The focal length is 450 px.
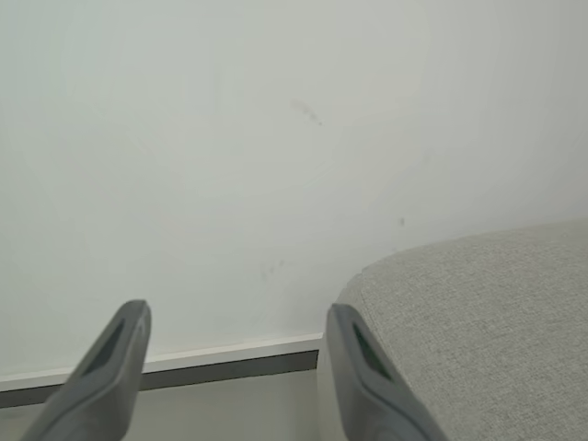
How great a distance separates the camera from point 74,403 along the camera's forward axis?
0.232ft

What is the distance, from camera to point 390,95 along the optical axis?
598mm

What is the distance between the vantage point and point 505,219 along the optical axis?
68.0 centimetres

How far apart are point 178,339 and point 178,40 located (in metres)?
0.432

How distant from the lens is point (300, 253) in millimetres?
666

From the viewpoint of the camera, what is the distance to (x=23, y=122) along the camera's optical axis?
1.797 feet

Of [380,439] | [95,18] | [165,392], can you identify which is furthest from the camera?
[165,392]

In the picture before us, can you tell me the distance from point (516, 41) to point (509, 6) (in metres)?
0.041

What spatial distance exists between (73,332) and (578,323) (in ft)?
2.169

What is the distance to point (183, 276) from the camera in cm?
65.7

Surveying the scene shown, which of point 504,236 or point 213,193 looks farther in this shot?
point 213,193

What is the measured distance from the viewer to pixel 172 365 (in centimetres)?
70.2

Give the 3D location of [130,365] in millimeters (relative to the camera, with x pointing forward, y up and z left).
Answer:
(86, -29, 33)

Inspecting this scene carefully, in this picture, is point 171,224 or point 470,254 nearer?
point 470,254

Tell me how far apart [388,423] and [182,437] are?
2.188ft

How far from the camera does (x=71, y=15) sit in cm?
51.5

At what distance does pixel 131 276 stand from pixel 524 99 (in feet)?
1.893

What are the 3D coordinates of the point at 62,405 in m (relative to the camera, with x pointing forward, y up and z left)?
(0.070, -0.032, 0.040)

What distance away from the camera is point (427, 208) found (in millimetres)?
663

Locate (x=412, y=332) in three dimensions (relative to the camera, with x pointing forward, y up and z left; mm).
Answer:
(328, -82, -85)

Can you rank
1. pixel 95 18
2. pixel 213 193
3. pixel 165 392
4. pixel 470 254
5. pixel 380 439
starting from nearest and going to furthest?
pixel 380 439 < pixel 470 254 < pixel 95 18 < pixel 213 193 < pixel 165 392

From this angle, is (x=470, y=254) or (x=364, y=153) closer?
(x=470, y=254)

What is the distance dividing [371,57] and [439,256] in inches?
11.17
